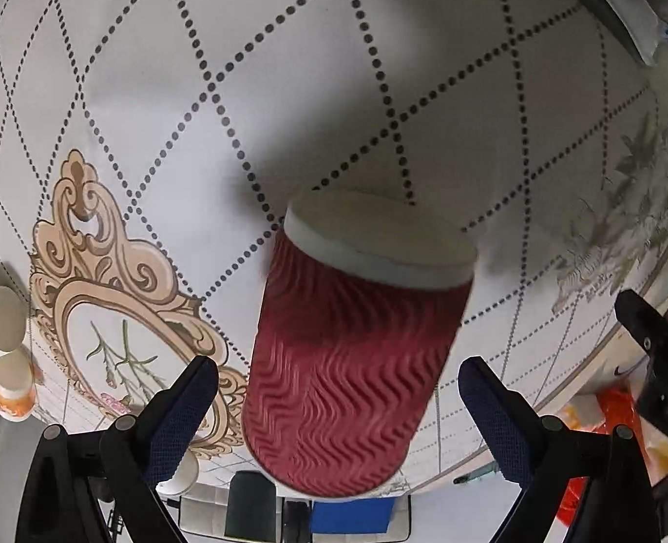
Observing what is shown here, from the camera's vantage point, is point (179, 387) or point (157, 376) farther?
point (157, 376)

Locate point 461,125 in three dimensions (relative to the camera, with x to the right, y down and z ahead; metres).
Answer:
(0.037, -0.043, 0.075)

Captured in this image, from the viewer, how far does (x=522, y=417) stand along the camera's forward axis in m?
0.07

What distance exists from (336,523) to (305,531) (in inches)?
28.50

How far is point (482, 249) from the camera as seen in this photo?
4.01 inches

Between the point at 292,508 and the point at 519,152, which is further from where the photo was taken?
the point at 292,508

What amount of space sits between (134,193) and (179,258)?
0.099 feet

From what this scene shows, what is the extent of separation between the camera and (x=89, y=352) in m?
0.14

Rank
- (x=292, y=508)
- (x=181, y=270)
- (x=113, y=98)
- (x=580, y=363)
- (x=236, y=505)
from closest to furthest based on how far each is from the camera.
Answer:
(x=113, y=98)
(x=181, y=270)
(x=580, y=363)
(x=236, y=505)
(x=292, y=508)

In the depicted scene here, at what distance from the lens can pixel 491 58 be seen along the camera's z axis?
61 millimetres

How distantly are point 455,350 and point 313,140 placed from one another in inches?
4.80

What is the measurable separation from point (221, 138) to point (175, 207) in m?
0.03

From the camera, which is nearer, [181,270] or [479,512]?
[181,270]

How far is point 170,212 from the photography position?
9.0 cm

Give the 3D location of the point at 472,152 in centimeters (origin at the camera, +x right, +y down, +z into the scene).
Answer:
(4.2, -3.6, 8.0)

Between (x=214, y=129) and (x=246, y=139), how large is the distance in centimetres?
1.0

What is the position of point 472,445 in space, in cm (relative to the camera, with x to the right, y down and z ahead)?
(15.6, 19.7, 27.4)

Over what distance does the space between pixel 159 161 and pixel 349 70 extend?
6.2 centimetres

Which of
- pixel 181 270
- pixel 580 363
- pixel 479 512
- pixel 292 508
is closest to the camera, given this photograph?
pixel 181 270

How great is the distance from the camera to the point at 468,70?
64 millimetres

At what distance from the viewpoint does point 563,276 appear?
113 millimetres

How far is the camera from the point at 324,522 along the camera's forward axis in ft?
2.62

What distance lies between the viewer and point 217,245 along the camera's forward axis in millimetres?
99
